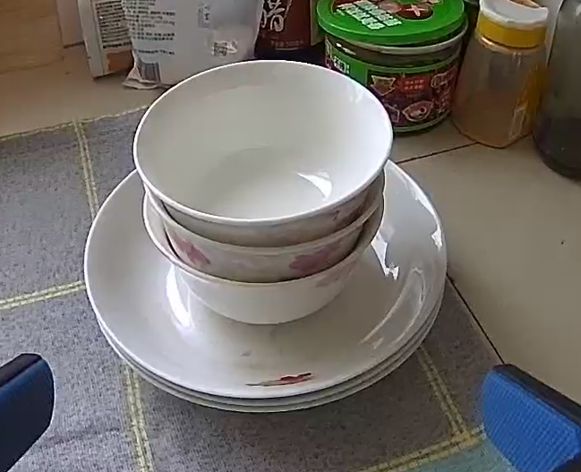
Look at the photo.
(1) distance pixel (508, 434) and pixel (273, 405)
Report lengths in cm.
Solution: Approx. 16.6 cm
(2) Is pixel (139, 13) or is pixel (277, 221) the farther one from the camera?
Solution: Pixel (139, 13)
(3) Could you estimate how far pixel (187, 49) is from the camera in cm?
Solution: Approx. 47.7 cm
(4) Find the distance between pixel (273, 405) and the camera. Report lengths in cm.
Solution: Approx. 27.6 cm
